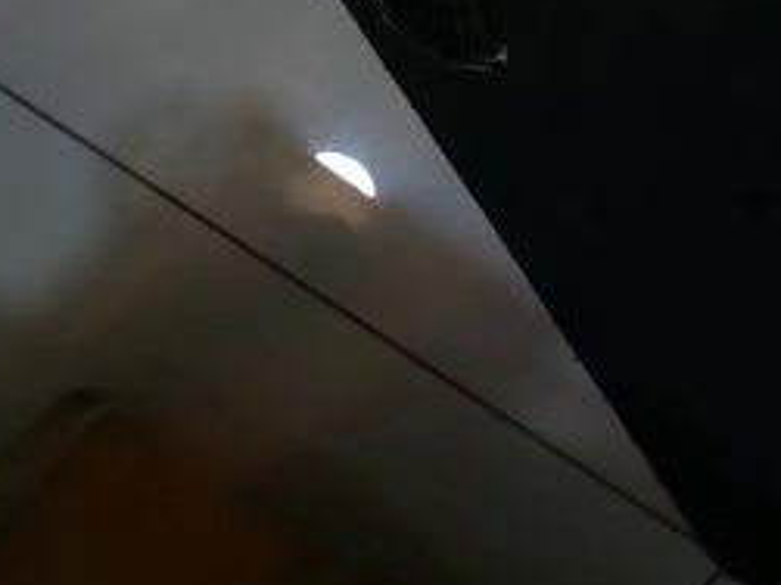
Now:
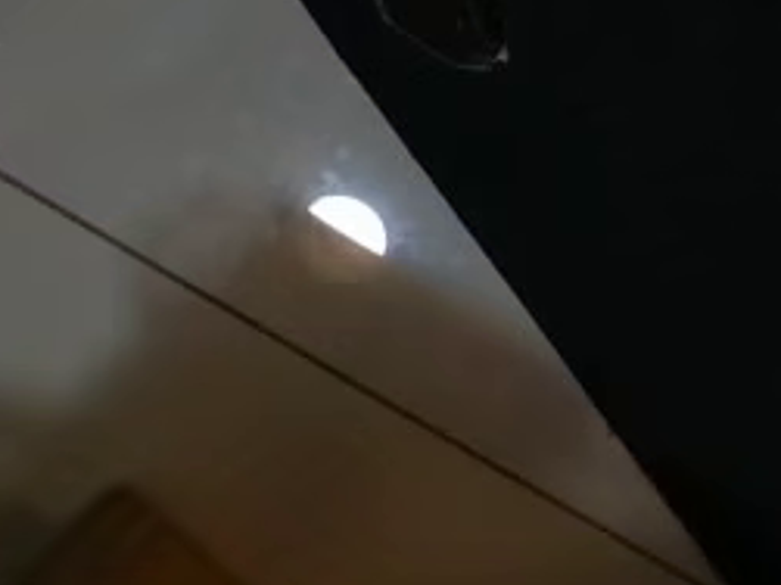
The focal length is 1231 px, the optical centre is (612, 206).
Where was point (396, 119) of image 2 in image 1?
[373, 32]
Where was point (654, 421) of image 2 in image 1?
[619, 350]
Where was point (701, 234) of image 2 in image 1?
[674, 164]
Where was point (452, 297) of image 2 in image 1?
[422, 214]
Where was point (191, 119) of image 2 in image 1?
[167, 22]
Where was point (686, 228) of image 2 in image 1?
[658, 157]
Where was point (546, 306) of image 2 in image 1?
[515, 228]
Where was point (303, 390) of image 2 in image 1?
[269, 301]
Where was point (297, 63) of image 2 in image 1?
out of view
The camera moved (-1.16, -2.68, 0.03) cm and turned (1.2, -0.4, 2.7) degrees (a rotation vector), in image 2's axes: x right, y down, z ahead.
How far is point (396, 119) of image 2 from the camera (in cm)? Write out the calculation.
Match in image 1: (373, 32)
Lens distortion: small
With the camera's turn undone = (373, 32) rotated by (-1.2, 0.4, -2.7) degrees = (375, 70)
Parallax in y = 70 - 119 = -49 px
Pixels from centre = 70 - 206 = -136 px
Depth = (focal length · move down - pixels from centre · move ahead) / parallax = (1231 · (-2.68) - (-136) · 0.03) / (-49) = (-3299.08 - (-4.08)) / (-49) = -3295 / (-49) = 67.2 cm
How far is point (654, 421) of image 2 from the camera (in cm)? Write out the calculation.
Match in image 1: (619, 350)
Lens distortion: small
With the camera's turn undone = (619, 350) rotated by (-1.2, 0.4, -2.7) degrees = (635, 376)
Parallax in y = 376 - 421 = -45 px
Pixels from centre = 376 - 206 = 170 px
Depth = (focal length · move down - pixels from centre · move ahead) / parallax = (1231 · (-2.68) - 170 · 0.03) / (-45) = (-3299.08 - 5.1) / (-45) = -3304.18 / (-45) = 73.4 cm
